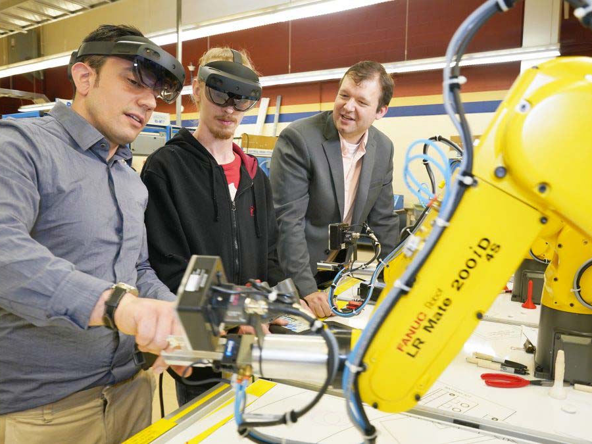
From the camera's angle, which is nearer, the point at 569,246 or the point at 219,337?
the point at 219,337

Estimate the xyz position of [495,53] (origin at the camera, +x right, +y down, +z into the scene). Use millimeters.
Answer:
(2343, -1976, 4918)

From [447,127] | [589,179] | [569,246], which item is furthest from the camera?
[447,127]

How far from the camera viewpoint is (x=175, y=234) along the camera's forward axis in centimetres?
156

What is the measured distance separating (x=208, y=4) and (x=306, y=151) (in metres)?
6.54

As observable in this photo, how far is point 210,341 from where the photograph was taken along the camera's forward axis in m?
0.69

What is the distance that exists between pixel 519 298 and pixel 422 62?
12.7 ft

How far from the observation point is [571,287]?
1.42 meters

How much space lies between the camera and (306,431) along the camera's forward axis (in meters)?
1.12

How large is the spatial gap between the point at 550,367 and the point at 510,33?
6.30 meters

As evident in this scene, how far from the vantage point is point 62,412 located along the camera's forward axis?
47.3 inches

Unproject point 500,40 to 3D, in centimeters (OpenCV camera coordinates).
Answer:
(309, -274, 633)

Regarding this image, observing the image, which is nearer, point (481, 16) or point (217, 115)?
point (481, 16)

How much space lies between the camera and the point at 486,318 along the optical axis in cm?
211

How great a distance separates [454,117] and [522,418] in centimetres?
99

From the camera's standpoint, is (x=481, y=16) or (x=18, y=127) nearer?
(x=481, y=16)

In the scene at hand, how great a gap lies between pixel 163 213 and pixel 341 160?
113 cm

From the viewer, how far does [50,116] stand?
129 centimetres

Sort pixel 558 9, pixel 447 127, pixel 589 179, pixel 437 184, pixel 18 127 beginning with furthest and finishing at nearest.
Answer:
1. pixel 447 127
2. pixel 558 9
3. pixel 437 184
4. pixel 18 127
5. pixel 589 179

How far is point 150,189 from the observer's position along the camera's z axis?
1.57 meters

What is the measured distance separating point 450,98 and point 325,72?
19.2 ft

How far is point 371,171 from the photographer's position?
98.6 inches

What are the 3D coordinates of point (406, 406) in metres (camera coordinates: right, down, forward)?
(0.20, 0.33, 0.76)
